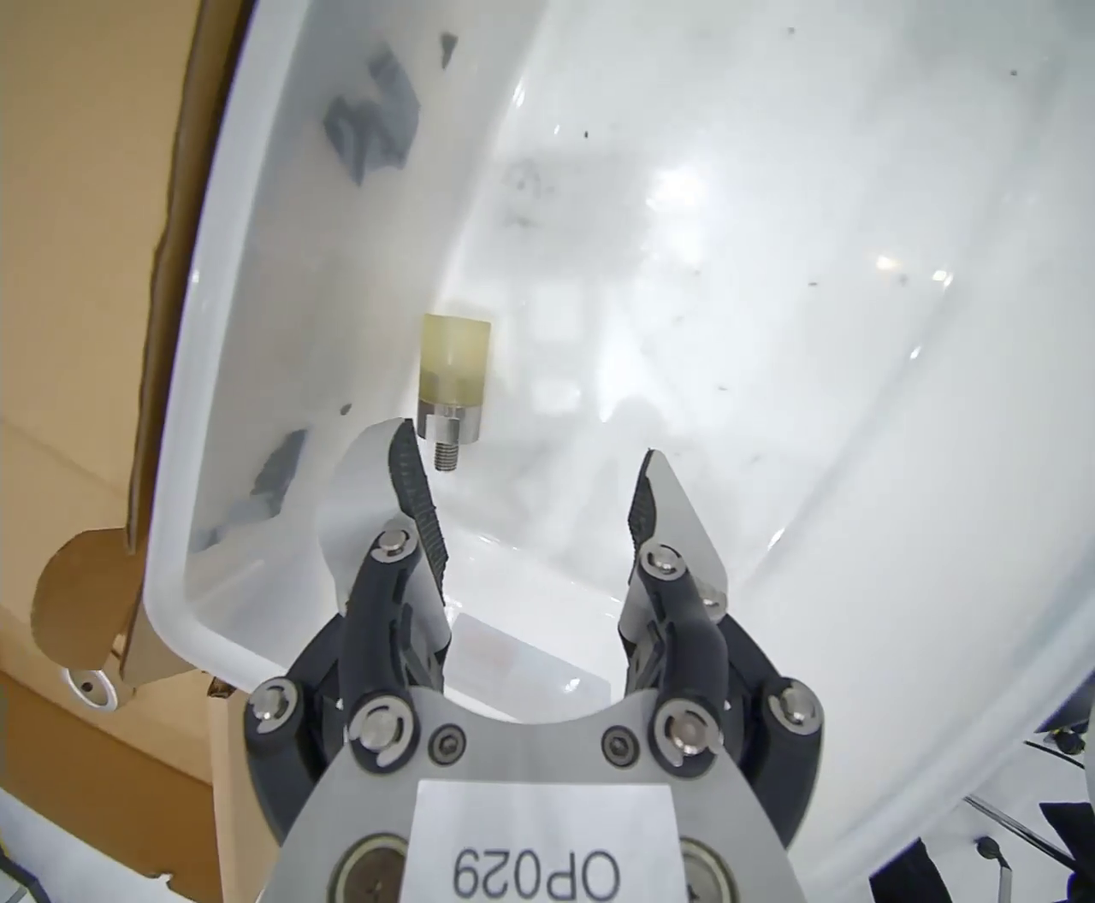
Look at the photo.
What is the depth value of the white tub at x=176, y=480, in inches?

About 3.4 inches.

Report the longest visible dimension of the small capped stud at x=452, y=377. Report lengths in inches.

About 2.3 inches.

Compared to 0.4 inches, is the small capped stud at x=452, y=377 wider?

Yes.

